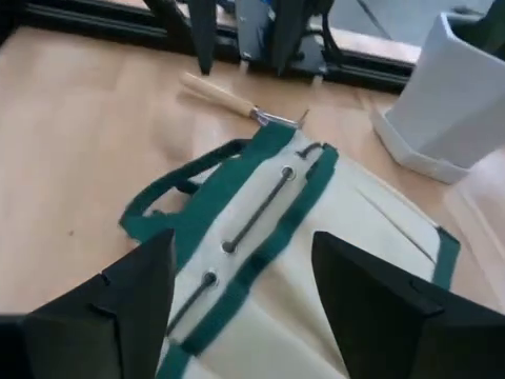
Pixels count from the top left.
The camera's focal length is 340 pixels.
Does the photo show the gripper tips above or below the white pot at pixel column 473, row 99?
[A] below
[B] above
[A]
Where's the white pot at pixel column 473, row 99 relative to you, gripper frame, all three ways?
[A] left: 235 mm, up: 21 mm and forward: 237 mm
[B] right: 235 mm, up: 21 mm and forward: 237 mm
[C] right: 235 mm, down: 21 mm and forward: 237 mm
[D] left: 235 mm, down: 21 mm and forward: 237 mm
[B]
